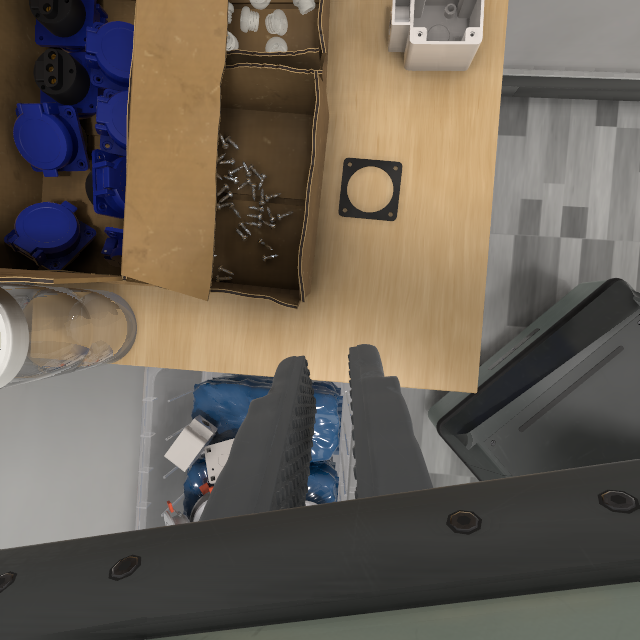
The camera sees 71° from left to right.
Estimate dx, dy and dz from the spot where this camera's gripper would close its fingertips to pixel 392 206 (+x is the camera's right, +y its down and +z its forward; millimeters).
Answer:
(56, -120, 197)

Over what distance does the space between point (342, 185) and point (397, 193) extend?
0.155 feet

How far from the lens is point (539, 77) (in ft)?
3.279

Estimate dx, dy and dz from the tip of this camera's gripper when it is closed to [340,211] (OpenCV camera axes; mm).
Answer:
(13, -117, 200)

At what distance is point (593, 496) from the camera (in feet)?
0.205

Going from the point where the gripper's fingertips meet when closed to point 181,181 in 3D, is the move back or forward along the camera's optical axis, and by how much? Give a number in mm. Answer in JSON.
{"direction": "forward", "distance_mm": 96}

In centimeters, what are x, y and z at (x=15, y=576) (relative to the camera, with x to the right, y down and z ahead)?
(-4.8, 4.0, 7.0)

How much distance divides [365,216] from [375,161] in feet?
0.154

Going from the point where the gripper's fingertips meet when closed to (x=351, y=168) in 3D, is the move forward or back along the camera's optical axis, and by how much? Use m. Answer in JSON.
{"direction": "forward", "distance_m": 0.198}

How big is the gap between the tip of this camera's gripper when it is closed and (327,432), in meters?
0.537

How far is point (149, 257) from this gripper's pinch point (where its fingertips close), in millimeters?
161

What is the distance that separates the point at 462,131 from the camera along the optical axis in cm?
37.7

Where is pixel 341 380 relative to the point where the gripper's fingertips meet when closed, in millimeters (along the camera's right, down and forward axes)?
(14, 29, 205)

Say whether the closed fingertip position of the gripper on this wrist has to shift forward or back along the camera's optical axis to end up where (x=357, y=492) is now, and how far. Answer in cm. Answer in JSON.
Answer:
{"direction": "back", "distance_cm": 9.2}

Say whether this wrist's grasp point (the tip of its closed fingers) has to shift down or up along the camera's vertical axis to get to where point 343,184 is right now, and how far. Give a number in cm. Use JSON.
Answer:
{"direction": "up", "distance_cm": 13.9}

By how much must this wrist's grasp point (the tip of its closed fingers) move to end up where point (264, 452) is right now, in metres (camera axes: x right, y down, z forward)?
(-0.019, 0.010, -0.072)

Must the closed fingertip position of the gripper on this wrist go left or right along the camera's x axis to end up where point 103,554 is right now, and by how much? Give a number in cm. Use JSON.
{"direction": "left", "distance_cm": 3.9}

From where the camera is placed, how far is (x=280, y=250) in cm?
38.7

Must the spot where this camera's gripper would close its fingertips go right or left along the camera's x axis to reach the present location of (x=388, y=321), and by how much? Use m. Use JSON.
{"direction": "right", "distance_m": 0.054}

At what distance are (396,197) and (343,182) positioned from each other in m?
0.047
